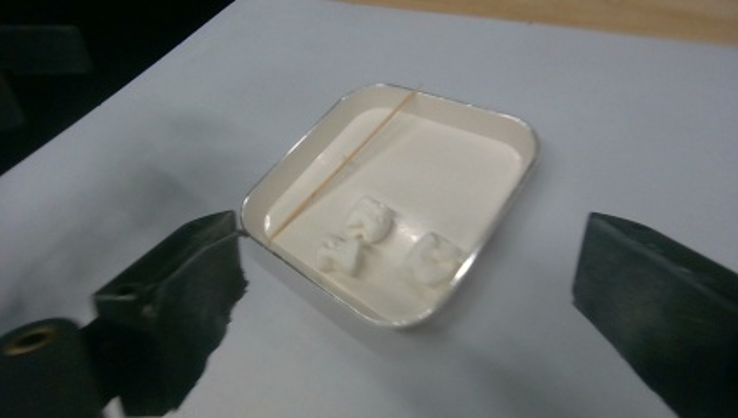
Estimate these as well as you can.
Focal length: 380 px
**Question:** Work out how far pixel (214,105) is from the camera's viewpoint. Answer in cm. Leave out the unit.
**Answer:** 37.3

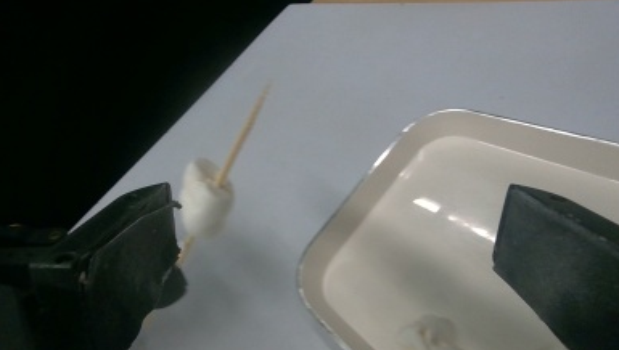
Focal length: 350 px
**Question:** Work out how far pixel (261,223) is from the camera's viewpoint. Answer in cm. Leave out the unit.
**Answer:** 27.2

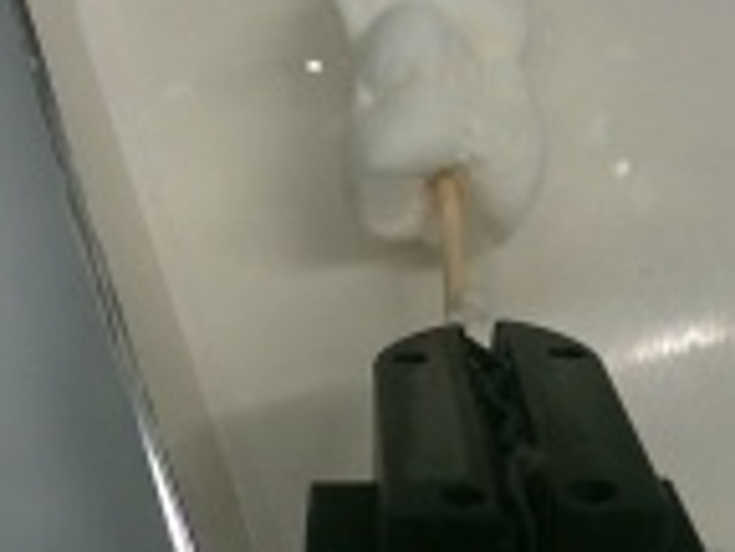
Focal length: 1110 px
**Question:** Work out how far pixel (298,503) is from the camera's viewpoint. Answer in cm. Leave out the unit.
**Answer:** 12.7

